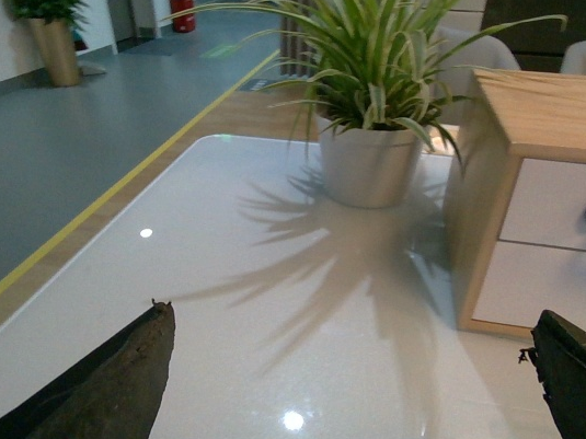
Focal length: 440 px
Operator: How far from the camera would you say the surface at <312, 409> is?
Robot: 37.2 centimeters.
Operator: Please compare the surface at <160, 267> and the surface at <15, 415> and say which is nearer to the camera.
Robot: The surface at <15, 415>.
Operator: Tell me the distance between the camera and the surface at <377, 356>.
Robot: 42.2 centimeters.
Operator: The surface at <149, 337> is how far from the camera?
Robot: 8.6 centimeters.
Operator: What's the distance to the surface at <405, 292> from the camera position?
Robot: 50.2 centimeters.
